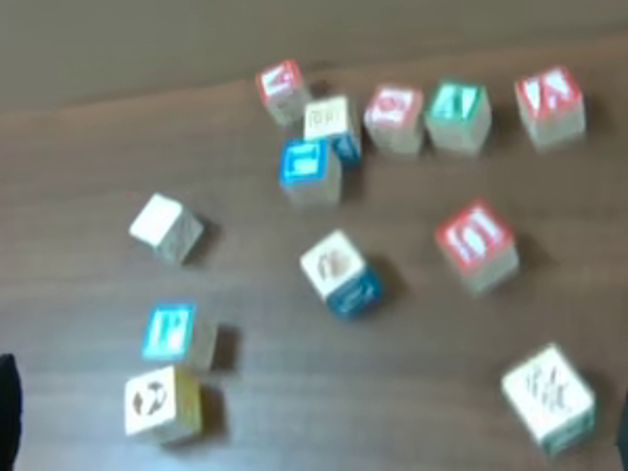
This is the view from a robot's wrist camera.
Question: What's the depth to the pale cube located at (551, 396)? Tell me briefly.
Answer: Approximately 29.7 centimeters.

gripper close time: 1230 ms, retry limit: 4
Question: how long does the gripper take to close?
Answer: it takes 1230 ms to close.

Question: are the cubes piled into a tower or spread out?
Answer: they're spread out over the surface.

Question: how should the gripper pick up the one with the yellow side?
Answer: gently, by two opposite sides

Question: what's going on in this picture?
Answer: a bunch of small cubes with colored faces and printed letters or pictures sit on a brown wood-look surface, with dark gripper tips at the edges.

Question: Edge to edge, how wide is the pale cube located at (551, 396)? Answer in a sentence.
Answer: I'd estimate 3.3 centimeters.

